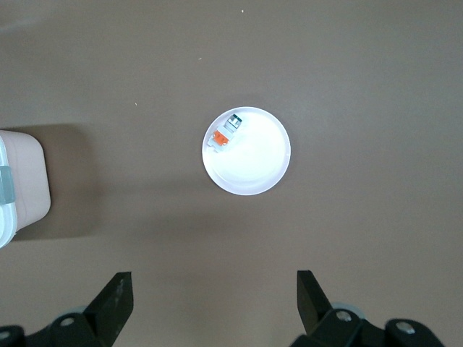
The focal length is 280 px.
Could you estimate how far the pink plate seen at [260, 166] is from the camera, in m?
0.600 m

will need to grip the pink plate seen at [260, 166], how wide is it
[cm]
18.7 cm

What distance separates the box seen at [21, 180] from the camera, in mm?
523 mm

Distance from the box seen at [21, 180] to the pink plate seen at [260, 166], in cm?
46.5 cm

